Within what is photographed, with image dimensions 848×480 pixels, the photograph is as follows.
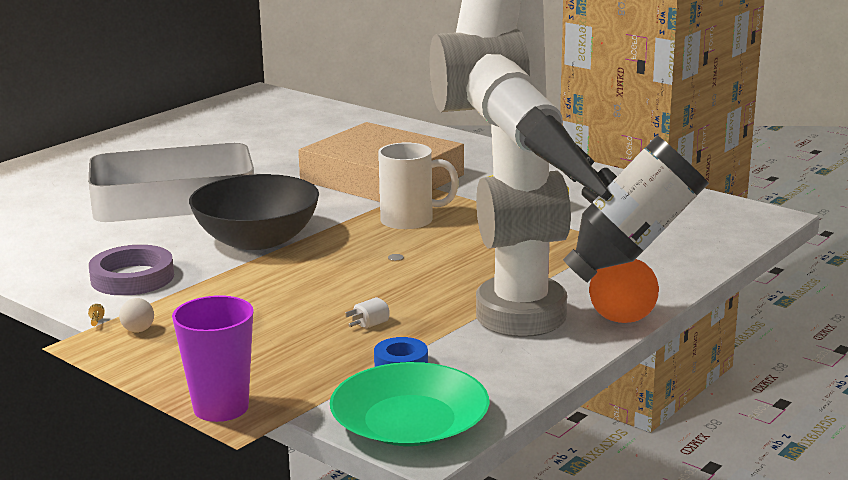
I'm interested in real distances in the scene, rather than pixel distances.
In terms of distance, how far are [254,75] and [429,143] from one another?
61.2 cm

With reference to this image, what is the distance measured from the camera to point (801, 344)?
3486 millimetres

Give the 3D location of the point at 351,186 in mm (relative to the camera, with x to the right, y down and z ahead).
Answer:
(-106, -78, 1918)

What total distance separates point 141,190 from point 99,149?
0.336 m

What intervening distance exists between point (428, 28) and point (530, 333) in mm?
3734

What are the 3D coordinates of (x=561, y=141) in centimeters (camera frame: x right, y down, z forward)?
(12.3, -8.8, 117.1)

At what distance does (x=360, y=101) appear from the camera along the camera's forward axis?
5.240 meters

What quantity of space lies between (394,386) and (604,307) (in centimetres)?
27.9

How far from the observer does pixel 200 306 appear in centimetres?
135.1

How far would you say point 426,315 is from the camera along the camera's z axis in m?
1.553

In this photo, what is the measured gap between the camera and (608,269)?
1502 mm

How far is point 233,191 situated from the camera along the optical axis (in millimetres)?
1821

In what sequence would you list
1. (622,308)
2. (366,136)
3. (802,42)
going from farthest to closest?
(802,42) > (366,136) > (622,308)

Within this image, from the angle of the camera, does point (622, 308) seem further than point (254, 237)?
No

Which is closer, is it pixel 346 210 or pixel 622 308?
pixel 622 308

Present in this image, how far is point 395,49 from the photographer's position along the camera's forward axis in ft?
16.890

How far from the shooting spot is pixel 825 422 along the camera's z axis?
3.119 meters

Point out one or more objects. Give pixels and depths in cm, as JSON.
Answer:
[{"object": "mug", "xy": [410, 185], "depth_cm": 177.5}]
